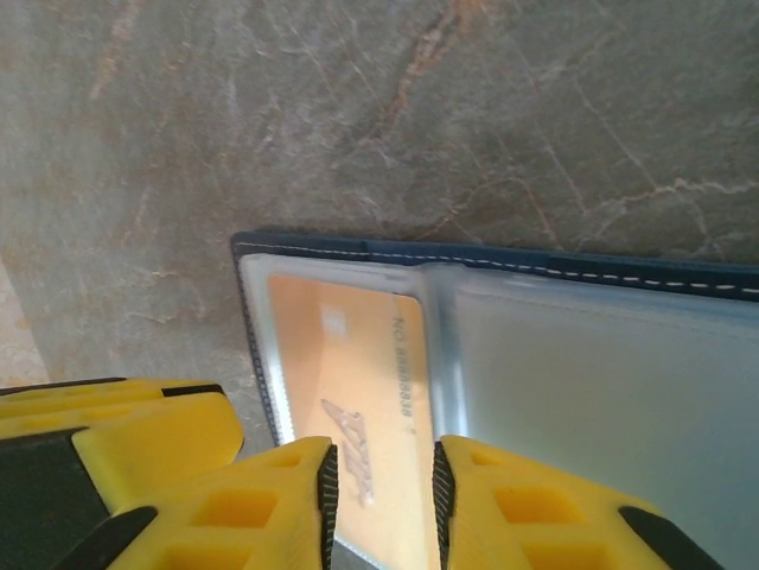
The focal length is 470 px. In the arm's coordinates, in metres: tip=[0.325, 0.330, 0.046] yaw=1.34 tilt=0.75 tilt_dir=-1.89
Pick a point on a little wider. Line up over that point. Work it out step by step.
Little wider: at (380, 463)
Spot straight below the gripper: (430, 420)
Error right in the image ≈ -0.015 m
Error up in the image ≈ -0.022 m
Image right, in the arm's axes = (cos(yaw), sin(yaw)) = (cos(1.34), sin(1.34)) = (0.229, 0.973)
Image up, in the arm's axes = (-sin(yaw), cos(yaw)) = (-0.973, 0.229)
Move = error right × image right + error up × image up = -0.015 × (0.229, 0.973) + (-0.022) × (-0.973, 0.229) = (0.018, -0.020) m
Target = tip + move = (0.325, 0.330) + (0.018, -0.020) = (0.343, 0.310) m
Length of the move = √(0.018² + (-0.020)²) = 0.027 m
Lined up before the move (within 0.02 m)? 0.027 ≥ 0.02, so no
